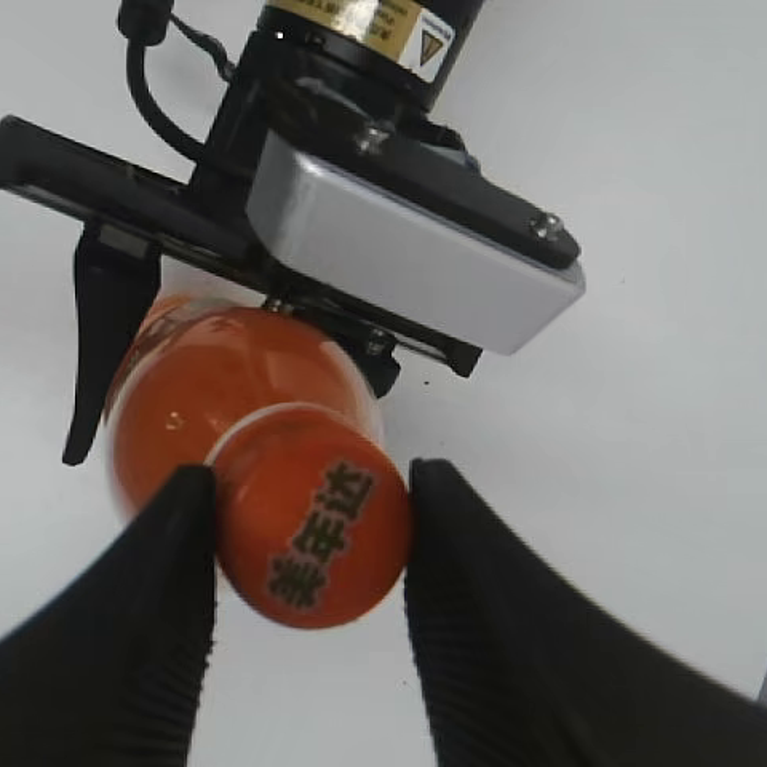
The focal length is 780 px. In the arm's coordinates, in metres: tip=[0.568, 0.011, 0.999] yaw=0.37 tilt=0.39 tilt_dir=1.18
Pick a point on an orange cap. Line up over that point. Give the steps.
Orange cap: at (315, 536)
Going straight down, the gripper lands at: (314, 520)
Gap right in the picture ≈ -0.003 m
Gap up in the picture ≈ 0.001 m
Picture right, in the arm's axes = (cos(yaw), sin(yaw)) = (cos(0.37), sin(0.37)) = (0.932, 0.362)
Picture up, in the arm's axes = (-sin(yaw), cos(yaw)) = (-0.362, 0.932)
Move = gap right × picture right + gap up × picture up = -0.003 × (0.932, 0.362) + 0.001 × (-0.362, 0.932) = (-0.003, 0.000) m
Goal = tip + move = (0.568, 0.011) + (-0.003, 0.000) = (0.565, 0.011) m
Distance to move = √((-0.003)² + 0.000²) = 0.003 m
Lined up before the move (within 0.02 m)? 0.003 < 0.02, so yes
